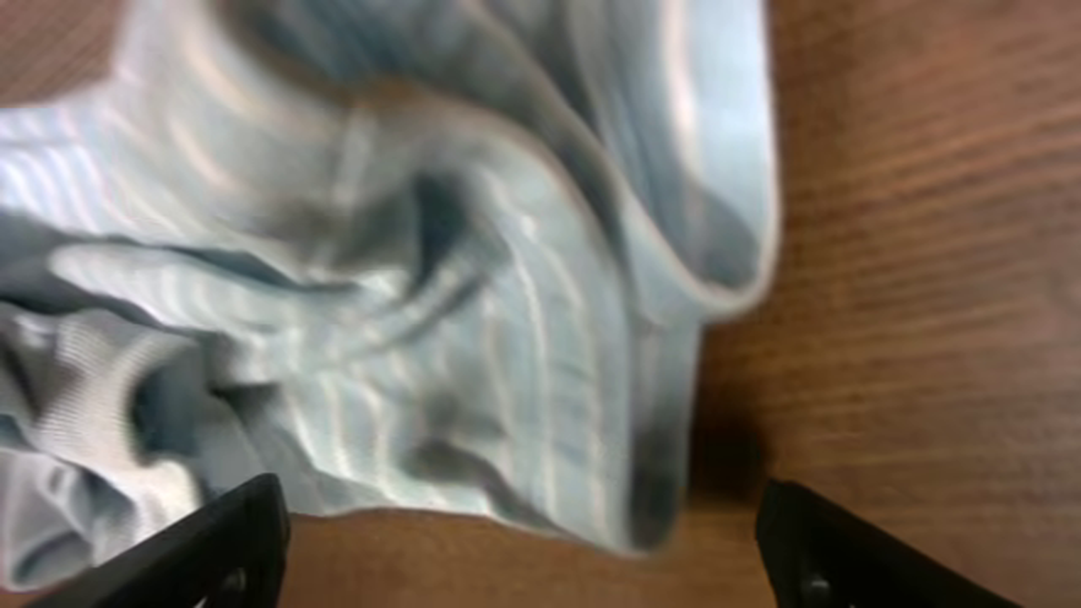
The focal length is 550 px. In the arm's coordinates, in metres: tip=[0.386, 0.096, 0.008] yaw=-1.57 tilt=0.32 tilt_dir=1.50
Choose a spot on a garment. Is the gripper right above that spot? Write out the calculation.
Garment: pixel (423, 200)
Spot straight below the gripper: (557, 453)
Error right in the picture ≈ -0.025 m
Error up in the picture ≈ 0.048 m
Picture right, in the arm's axes = (cos(yaw), sin(yaw)) = (cos(-1.57), sin(-1.57)) = (0.001, -1.000)
Picture up, in the arm's axes = (-sin(yaw), cos(yaw)) = (1.000, 0.001)
Move = error right × picture right + error up × picture up = -0.025 × (0.001, -1.000) + 0.048 × (1.000, 0.001) = (0.048, 0.025) m
Goal = tip + move = (0.386, 0.096) + (0.048, 0.025) = (0.434, 0.121) m
Length of the move = √(0.048² + 0.025²) = 0.054 m
Lined up (within 0.02 m)? 0.054 ≥ 0.02, so no
